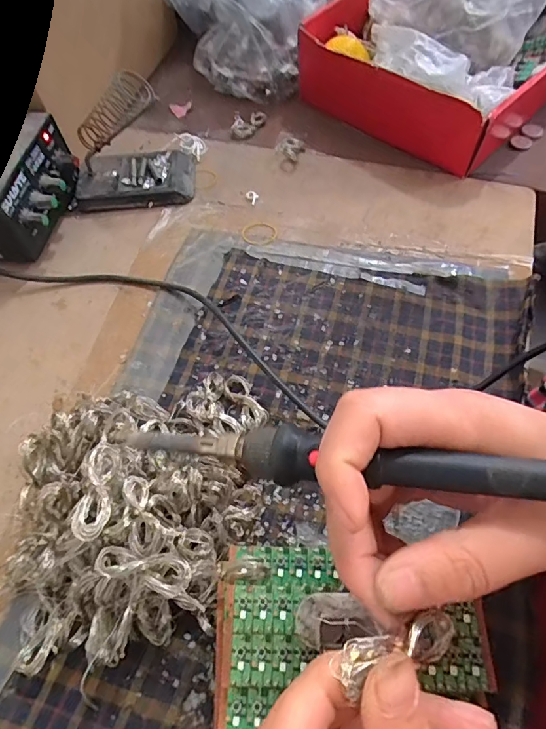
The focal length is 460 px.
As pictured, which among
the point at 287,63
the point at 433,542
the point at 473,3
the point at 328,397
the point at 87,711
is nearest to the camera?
the point at 433,542

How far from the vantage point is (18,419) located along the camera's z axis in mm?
335

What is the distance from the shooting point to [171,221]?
0.42 m

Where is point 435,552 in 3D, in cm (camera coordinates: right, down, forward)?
(5.4, 6.2, 15.2)

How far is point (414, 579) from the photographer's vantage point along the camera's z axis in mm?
150

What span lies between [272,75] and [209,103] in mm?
74

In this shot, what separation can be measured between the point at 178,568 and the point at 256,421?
115mm

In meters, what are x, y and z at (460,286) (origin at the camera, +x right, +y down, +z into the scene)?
(0.149, -0.062, 0.364)

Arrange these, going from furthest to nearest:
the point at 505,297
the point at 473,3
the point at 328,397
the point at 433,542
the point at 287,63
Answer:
1. the point at 287,63
2. the point at 473,3
3. the point at 505,297
4. the point at 328,397
5. the point at 433,542

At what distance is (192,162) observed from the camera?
1.490ft

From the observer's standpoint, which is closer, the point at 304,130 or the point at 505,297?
the point at 505,297

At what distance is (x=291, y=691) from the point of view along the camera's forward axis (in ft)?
0.47

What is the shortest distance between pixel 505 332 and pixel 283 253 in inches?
7.35

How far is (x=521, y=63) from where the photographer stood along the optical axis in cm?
46.1

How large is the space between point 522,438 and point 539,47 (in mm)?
493

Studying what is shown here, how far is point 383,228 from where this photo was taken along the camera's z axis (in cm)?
40.6

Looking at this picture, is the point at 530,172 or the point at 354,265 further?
the point at 530,172

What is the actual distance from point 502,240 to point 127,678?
415 mm

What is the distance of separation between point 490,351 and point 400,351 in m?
0.07

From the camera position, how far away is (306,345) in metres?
0.35

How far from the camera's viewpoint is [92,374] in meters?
0.35

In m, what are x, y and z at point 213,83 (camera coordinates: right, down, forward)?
(-0.068, -0.320, 0.523)

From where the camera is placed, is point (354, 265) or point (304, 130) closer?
point (354, 265)
